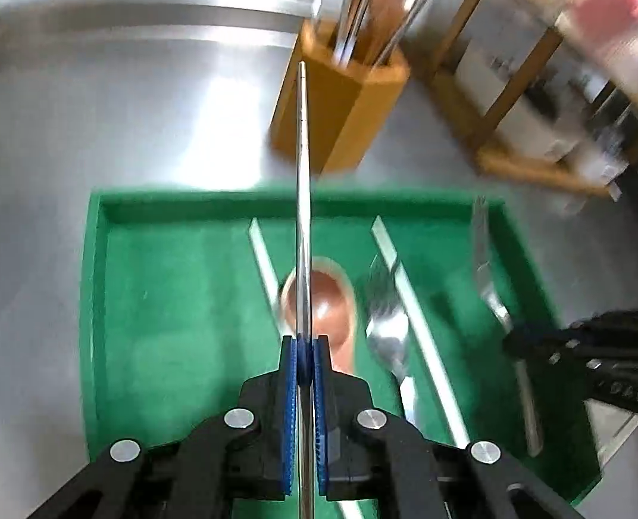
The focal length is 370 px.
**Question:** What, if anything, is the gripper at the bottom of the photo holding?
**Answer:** It is holding a long, thin, shiny metal utensil upright between its jaws.

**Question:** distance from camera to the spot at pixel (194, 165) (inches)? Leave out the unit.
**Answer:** 10.4

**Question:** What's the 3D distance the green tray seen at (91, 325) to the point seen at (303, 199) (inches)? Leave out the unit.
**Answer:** 4.5

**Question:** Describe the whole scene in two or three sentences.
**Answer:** A green tray sits on a shiny metal surface with a spoon, forks and pale thin sticks in it. Behind it stand a wooden holder with utensils in it and a wooden rack with assorted items. Black gripper jaws reach in from the bottom edge, and another dark mechanical part is visible on the right.

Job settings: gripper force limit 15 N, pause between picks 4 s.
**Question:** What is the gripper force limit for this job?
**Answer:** 15 N

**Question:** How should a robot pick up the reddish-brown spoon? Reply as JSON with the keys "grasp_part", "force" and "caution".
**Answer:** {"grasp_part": "handle", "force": "gentle but firm", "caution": "avoid knocking the nearby fork and pale sticks"}

